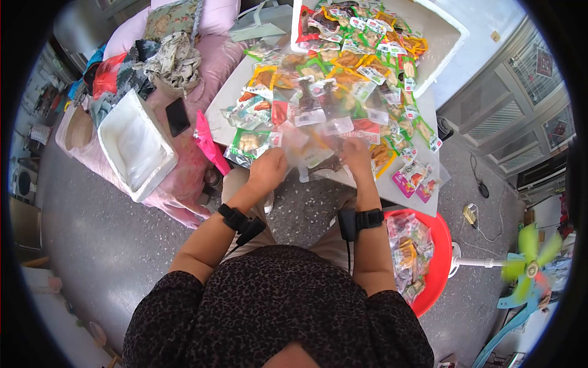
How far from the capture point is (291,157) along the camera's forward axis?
1.496ft

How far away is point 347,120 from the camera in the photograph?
460mm

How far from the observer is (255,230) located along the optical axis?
0.369 meters

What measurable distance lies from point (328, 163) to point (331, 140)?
68mm

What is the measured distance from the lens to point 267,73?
1.622ft

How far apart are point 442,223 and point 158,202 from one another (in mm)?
1302

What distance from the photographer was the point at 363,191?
371 mm

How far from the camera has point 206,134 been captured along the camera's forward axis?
1.574 ft

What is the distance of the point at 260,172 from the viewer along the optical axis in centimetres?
36.8

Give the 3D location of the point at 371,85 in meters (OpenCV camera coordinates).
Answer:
(0.213, -0.275, 0.442)

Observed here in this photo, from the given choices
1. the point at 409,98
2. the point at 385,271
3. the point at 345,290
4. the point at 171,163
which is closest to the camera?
the point at 345,290

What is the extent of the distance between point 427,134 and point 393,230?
49.1cm

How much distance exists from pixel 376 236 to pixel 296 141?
0.953ft

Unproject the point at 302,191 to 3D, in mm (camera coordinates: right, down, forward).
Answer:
(36, 37, 948)

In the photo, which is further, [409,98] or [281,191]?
[281,191]

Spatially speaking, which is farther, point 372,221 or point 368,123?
point 368,123

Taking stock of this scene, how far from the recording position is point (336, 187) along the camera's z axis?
0.947m

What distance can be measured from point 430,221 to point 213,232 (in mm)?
1056

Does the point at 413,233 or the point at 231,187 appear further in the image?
the point at 413,233

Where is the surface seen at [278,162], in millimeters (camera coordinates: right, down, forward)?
(-34, -43, 374)

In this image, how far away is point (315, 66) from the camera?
495 millimetres

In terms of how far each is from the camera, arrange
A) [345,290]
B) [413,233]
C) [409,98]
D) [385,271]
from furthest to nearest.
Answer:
[413,233], [409,98], [385,271], [345,290]

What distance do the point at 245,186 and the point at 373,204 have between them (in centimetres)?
26.1
